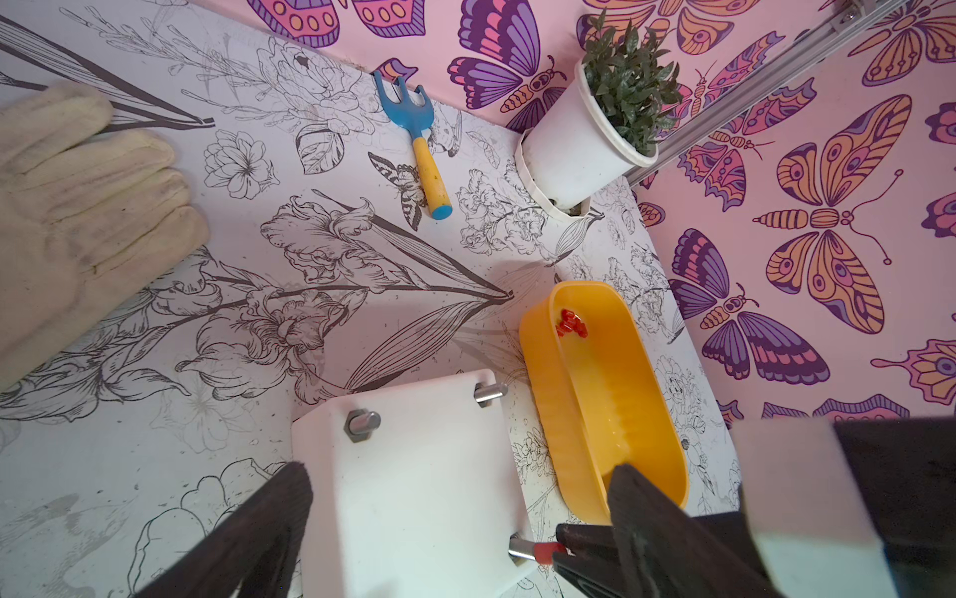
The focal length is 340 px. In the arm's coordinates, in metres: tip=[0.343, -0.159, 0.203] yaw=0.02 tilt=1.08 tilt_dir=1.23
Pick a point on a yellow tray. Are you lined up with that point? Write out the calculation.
Yellow tray: at (599, 399)
Going straight down, the gripper lands at: (364, 486)
Offset right in the image ≈ 0.341 m
Offset up in the image ≈ 0.096 m
Image right, in the arm's axes = (cos(yaw), sin(yaw)) = (cos(0.02), sin(0.02)) = (1.000, 0.020)
Image up, in the arm's axes = (-sin(yaw), cos(yaw)) = (-0.020, 1.000)
Move = offset right * image right + offset up * image up = 0.341 * (1.000, 0.020) + 0.096 * (-0.020, 1.000) = (0.339, 0.103) m
Target = tip + move = (0.343, -0.159) + (0.339, 0.103) = (0.682, -0.056) m
Distance to move = sqrt(0.339^2 + 0.103^2) = 0.354 m
Lined up (within 0.02 m)? 0.354 >= 0.02, so no
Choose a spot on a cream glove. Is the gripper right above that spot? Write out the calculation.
Cream glove: at (101, 225)
Going straight down, the gripper lands at: (364, 486)
Offset right in the image ≈ -0.160 m
Offset up in the image ≈ 0.139 m
Image right, in the arm's axes = (cos(yaw), sin(yaw)) = (cos(0.02), sin(0.02)) = (1.000, 0.020)
Image up, in the arm's axes = (-sin(yaw), cos(yaw)) = (-0.020, 1.000)
Move = offset right * image right + offset up * image up = -0.160 * (1.000, 0.020) + 0.139 * (-0.020, 1.000) = (-0.163, 0.136) m
Target = tip + move = (0.343, -0.159) + (-0.163, 0.136) = (0.180, -0.023) m
Distance to move = sqrt((-0.163)^2 + 0.136^2) = 0.212 m
Lined up (within 0.02 m)? 0.212 >= 0.02, so no
